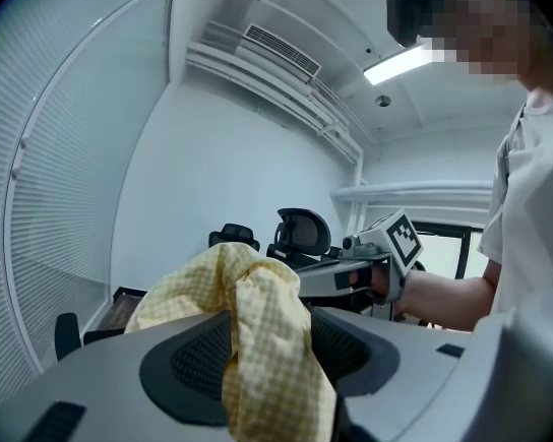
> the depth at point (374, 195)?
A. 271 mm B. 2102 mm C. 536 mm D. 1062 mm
B
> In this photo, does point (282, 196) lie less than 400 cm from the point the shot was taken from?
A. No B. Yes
B
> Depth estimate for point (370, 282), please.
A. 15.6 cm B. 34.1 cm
A
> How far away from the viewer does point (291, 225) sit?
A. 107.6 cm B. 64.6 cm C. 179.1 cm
B
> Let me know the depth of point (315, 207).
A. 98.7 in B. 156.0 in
A
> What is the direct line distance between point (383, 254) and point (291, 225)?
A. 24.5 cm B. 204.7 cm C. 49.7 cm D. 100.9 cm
C
